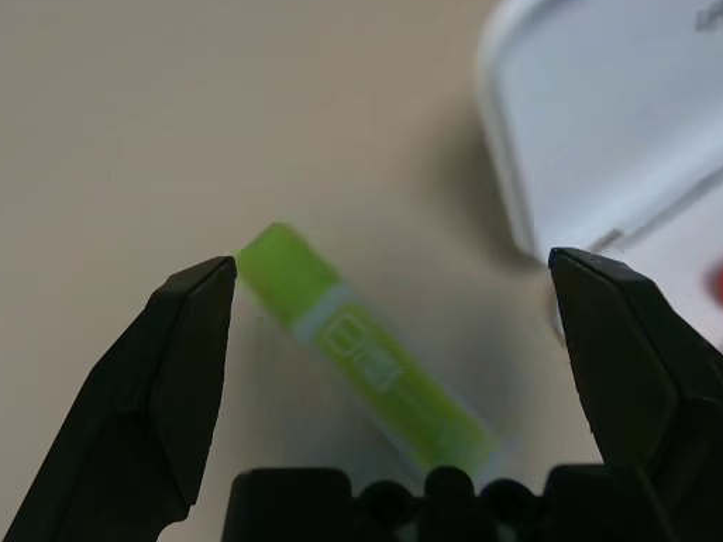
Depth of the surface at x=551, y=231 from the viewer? ~6 inches
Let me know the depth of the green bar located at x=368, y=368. ~7 inches
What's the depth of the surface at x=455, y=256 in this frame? ~8 inches
